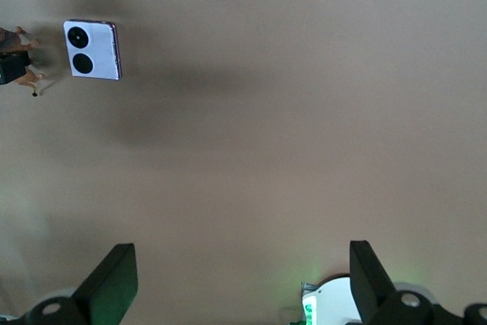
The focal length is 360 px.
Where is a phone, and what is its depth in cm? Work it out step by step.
Location: (93, 48)
Edges: (88, 21), (95, 77)
Size in the image = √((95 − 88)² + (77 − 21)²) = 56 px
Physical size ≈ 8.5 cm
Depth = focal length × physical size ÷ size in the image = 360 × 8.5 ÷ 56 = 54.6 cm
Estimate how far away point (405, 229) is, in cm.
62.4
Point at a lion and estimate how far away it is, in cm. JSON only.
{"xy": [5, 41], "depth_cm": 51.3}
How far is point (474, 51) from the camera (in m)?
0.48
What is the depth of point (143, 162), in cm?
63.3
